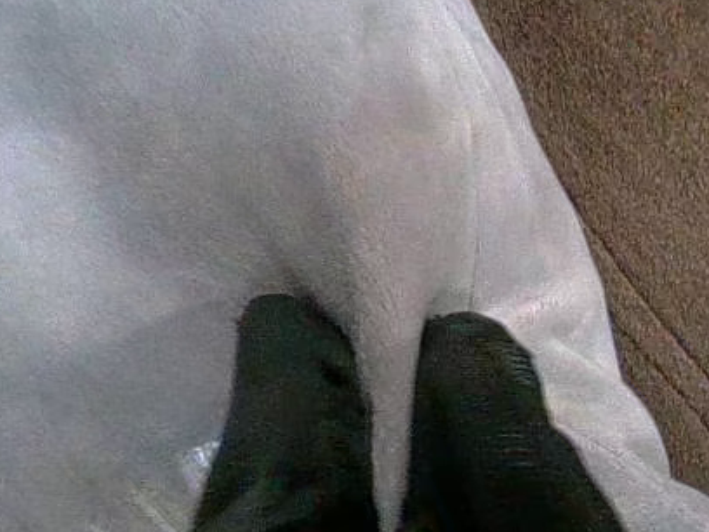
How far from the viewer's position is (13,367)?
10.1 centimetres

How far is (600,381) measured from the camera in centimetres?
12.6

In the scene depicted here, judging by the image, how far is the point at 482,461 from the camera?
6.3 cm

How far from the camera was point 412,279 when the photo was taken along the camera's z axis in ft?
0.272

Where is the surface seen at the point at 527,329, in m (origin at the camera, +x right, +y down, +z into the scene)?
(0.026, 0.010, 0.109)

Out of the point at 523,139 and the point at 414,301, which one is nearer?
the point at 414,301

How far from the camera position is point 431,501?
0.214 feet

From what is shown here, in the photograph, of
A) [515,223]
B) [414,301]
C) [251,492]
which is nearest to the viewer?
[251,492]

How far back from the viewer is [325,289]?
0.267 feet

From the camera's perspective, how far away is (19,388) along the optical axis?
0.102 metres

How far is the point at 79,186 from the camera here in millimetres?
94

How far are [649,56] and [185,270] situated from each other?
0.105 metres

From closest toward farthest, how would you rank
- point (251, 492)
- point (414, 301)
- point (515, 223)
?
point (251, 492) → point (414, 301) → point (515, 223)

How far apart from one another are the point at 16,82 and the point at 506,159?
0.072 m

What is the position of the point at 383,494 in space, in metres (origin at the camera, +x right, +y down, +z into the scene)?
(0.003, 0.023, 0.071)

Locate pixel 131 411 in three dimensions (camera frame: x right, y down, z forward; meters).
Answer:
(-0.032, 0.021, 0.099)

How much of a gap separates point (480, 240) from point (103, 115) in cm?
5.4

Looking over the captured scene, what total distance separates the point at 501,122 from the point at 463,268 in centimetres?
3.0

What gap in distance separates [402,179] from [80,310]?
0.158ft

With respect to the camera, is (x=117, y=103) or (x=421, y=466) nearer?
(x=421, y=466)

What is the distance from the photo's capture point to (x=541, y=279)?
115 mm

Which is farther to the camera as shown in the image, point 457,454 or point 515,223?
point 515,223
